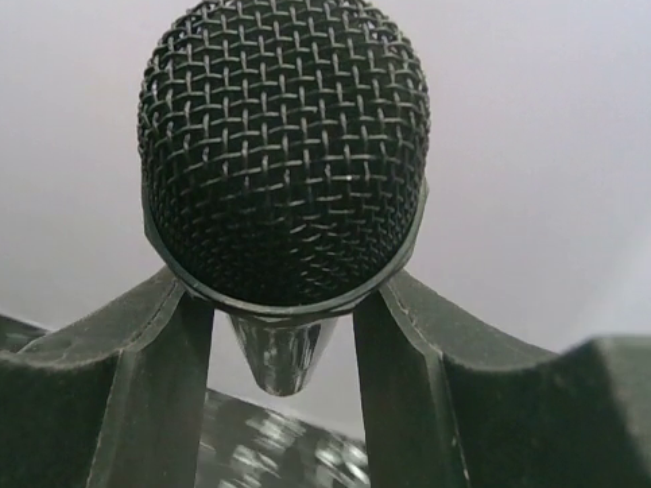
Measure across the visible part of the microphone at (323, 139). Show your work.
Physical span ≈ 5.5 cm
Opposite edges: (164, 261), (420, 66)
Span in pixels = √((420 − 164)² + (261 − 66)²) = 322 px
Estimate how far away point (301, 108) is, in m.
0.08
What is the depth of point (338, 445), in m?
0.77
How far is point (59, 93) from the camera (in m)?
0.63
